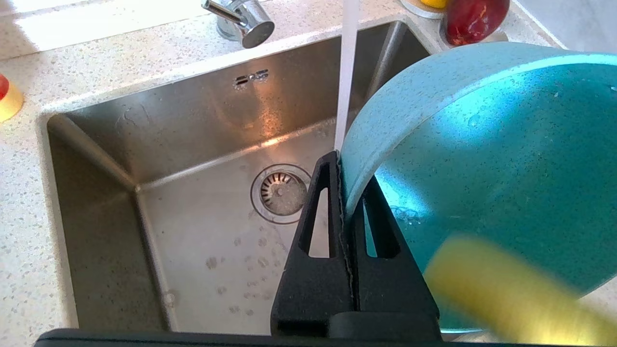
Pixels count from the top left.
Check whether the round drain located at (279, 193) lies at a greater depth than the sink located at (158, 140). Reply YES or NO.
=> YES.
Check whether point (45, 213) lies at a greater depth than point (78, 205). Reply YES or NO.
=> NO.
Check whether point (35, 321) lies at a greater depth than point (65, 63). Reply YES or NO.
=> NO.
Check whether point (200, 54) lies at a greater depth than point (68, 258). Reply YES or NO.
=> YES.
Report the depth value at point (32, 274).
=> 280 millimeters.
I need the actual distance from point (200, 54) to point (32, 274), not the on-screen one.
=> 301 millimeters.
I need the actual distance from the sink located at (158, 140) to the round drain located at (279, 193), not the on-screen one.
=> 216 millimeters.
